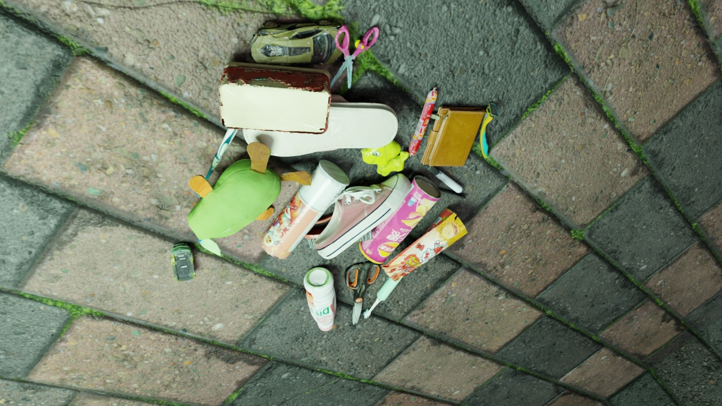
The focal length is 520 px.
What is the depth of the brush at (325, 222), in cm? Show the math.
Edge pixels: (307, 242), (371, 232)
Physical size parallel to the image plane ≈ 13.6 cm
Size in pixels = √((371 − 307)² + (242 − 232)²) = 65 px
Distance = focal length × physical size ÷ size in pixels = 520 × 13.6 ÷ 65 = 108.8 cm
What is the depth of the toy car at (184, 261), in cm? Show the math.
Edge pixels: (180, 242), (185, 280)
Physical size parallel to the image plane ≈ 7.6 cm
Size in pixels = √((185 − 180)² + (280 − 242)²) = 38 px
Distance = focal length × physical size ÷ size in pixels = 520 × 7.6 ÷ 38 = 104.0 cm
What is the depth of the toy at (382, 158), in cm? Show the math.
Edge pixels: (365, 163), (407, 151)
Physical size parallel to the image plane ≈ 8.5 cm
Size in pixels = √((407 − 365)² + (163 − 151)²) = 44 px
Distance = focal length × physical size ÷ size in pixels = 520 × 8.5 ÷ 44 = 100.5 cm
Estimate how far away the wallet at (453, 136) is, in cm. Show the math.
Edge pixels: (462, 106), (443, 166)
Physical size parallel to the image plane ≈ 12.6 cm
Size in pixels = √((462 − 443)² + (166 − 106)²) = 63 px
Distance = focal length × physical size ÷ size in pixels = 520 × 12.6 ÷ 63 = 104.0 cm
